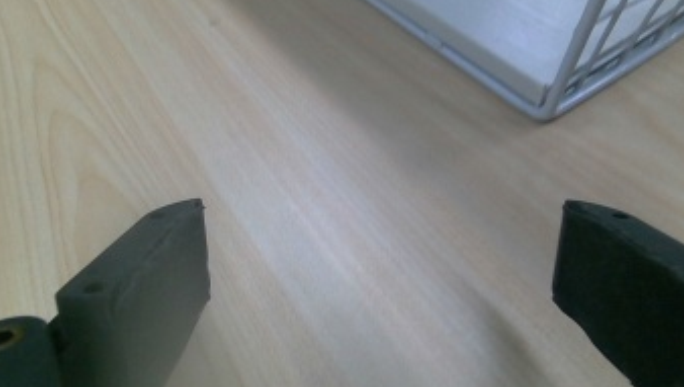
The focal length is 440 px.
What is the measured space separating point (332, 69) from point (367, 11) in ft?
0.153

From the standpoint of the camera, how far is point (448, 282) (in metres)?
0.129

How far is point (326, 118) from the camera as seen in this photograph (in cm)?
17.1

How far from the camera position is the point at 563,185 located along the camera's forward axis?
0.485 feet

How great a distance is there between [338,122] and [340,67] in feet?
0.109

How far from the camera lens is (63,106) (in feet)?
0.601

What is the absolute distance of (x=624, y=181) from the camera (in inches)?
5.81

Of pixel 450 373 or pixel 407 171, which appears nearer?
pixel 450 373

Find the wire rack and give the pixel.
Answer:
[561,53]

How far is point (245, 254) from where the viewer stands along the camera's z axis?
0.137 metres

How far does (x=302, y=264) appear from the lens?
0.134 metres

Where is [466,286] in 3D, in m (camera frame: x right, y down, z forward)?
(0.036, 0.027, 0.128)

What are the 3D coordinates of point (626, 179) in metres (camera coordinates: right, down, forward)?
(0.096, -0.005, 0.148)

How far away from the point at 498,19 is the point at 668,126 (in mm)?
77

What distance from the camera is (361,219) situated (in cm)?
14.3

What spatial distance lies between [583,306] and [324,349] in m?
0.065

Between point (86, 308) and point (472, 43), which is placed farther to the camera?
point (472, 43)
